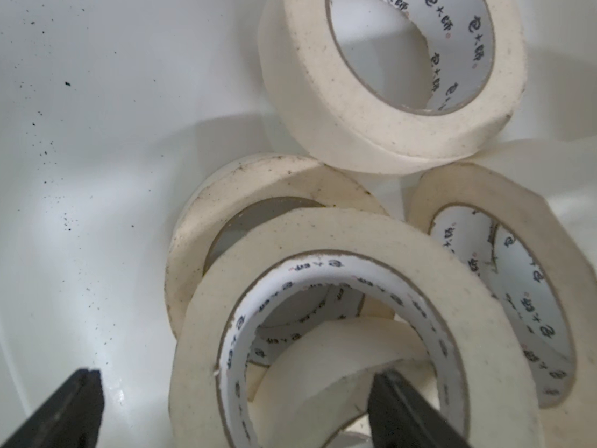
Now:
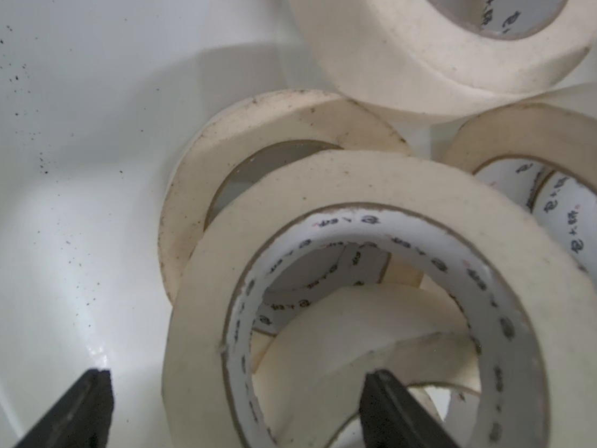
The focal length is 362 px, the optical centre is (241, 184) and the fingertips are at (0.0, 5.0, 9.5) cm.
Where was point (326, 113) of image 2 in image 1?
[300, 174]
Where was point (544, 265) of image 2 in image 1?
[465, 294]
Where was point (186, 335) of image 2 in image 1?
[187, 362]
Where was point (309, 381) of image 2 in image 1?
[294, 405]
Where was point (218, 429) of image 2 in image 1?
[211, 437]
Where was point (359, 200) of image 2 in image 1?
[323, 248]
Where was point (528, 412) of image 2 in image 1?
[457, 414]
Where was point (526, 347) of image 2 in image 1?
[453, 362]
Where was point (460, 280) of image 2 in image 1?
[412, 311]
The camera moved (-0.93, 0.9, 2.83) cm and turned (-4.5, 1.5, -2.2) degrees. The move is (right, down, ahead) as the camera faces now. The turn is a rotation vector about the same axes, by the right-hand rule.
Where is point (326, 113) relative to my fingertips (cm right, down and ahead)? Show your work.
In image 1: (300, 174)
Lens distortion: small
Without the rotation = (300, 174) rotated by (4.5, -1.5, 2.2) degrees = (291, 148)
Disparity in x = 291 - 326 = -35 px
Pixels from centre = 291 - 241 = 50 px
Depth = (focal length * move right - pixels from centre * move ahead) / disparity = (362 * (-0.93) - 50 * 2.83) / (-35) = (-336.66 - 141.5) / (-35) = -478.16 / (-35) = 13.7 cm
Right of the camera ≈ 3.2 cm
Down from the camera ≈ -2.5 cm
From the fingertips = (right, down, depth) - fingertips = (3.2, -2.5, 13.7) - (0.0, 5.0, 9.5) = (3.2, -7.5, 4.2) cm
Between the fingers? no
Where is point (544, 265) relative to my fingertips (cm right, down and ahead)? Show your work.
In image 1: (465, 294)
Lens distortion: small
Without the rotation = (465, 294) rotated by (4.5, -1.5, 2.2) degrees = (444, 270)
Disparity in x = 444 - 544 = -100 px
Pixels from centre = 444 - 241 = 203 px
Depth = (focal length * move right - pixels from centre * move ahead) / disparity = (362 * (-0.93) - 203 * 2.83) / (-100) = (-336.66 - 574.49) / (-100) = -911.15 / (-100) = 9.1 cm
Right of the camera = (x - centre x) * depth / focal length = (544 - 241) * 9.1 / 362 = 7.6 cm
Down from the camera = (y - centre y) * depth / focal length = (265 - 184) * 9.1 / 362 = 2.0 cm
From the fingertips = (right, down, depth) - fingertips = (7.6, 2.0, 9.1) - (0.0, 5.0, 9.5) = (7.6, -3.0, -0.4) cm
Between the fingers? no
